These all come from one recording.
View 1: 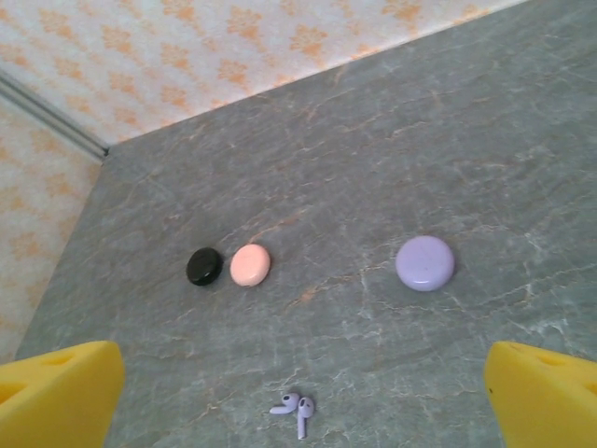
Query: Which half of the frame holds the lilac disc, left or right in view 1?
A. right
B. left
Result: A
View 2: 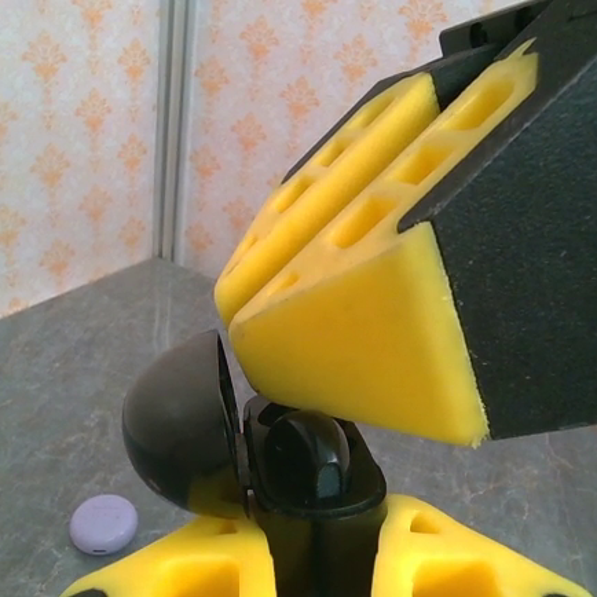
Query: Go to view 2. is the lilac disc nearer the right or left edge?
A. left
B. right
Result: A
